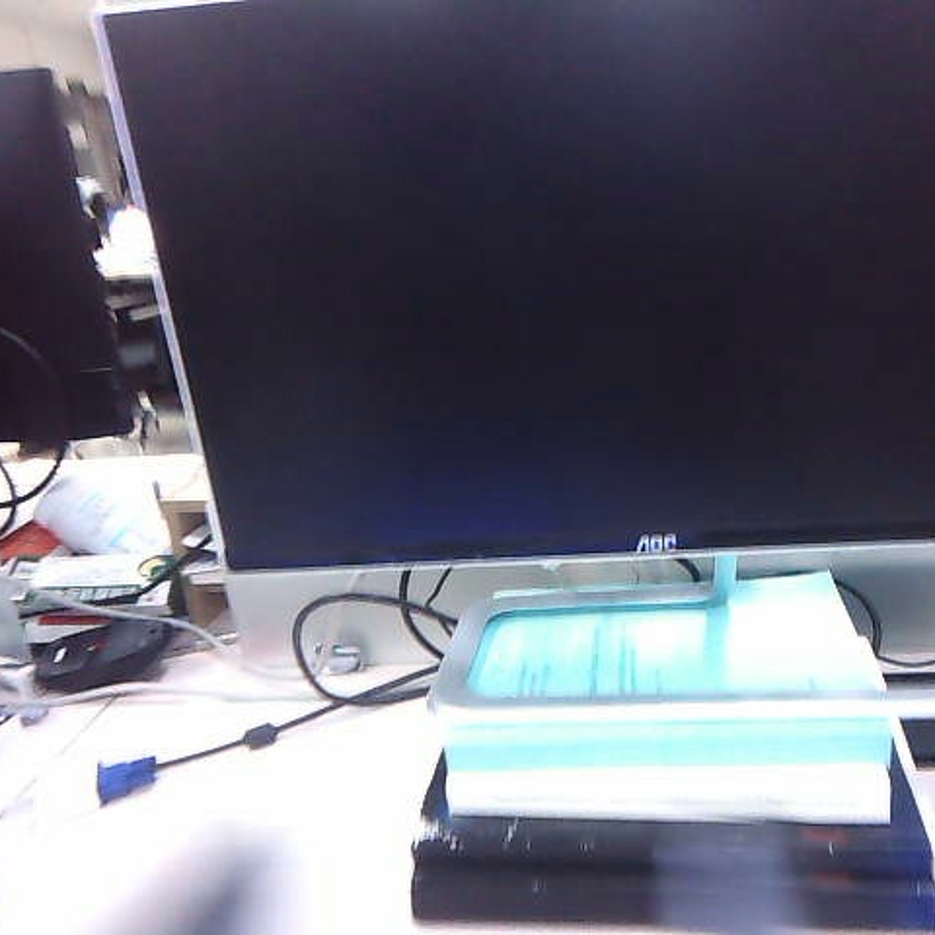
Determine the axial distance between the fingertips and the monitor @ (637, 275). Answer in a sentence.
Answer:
The along-axis distance from the fingertips to the monitor @ (637, 275) works out to 39.2 cm.
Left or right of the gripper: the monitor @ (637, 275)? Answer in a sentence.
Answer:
In this image, the monitor @ (637, 275) sits on the gripper's right.
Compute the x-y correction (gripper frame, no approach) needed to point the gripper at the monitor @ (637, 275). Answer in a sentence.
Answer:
Aligning the claw with the monitor @ (637, 275) in the gripper's frame takes 2.6 cm right and 7.9 cm down.
